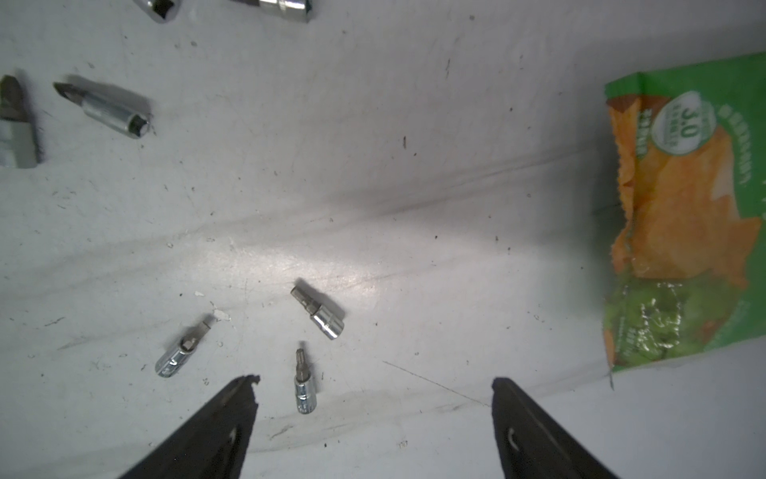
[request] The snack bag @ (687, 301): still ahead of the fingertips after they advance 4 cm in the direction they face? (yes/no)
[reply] no
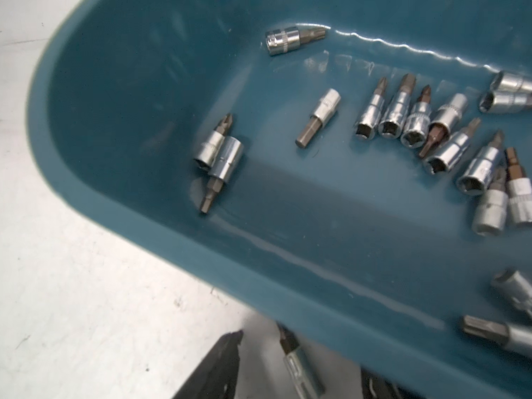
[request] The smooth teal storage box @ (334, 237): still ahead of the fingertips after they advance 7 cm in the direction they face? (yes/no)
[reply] no
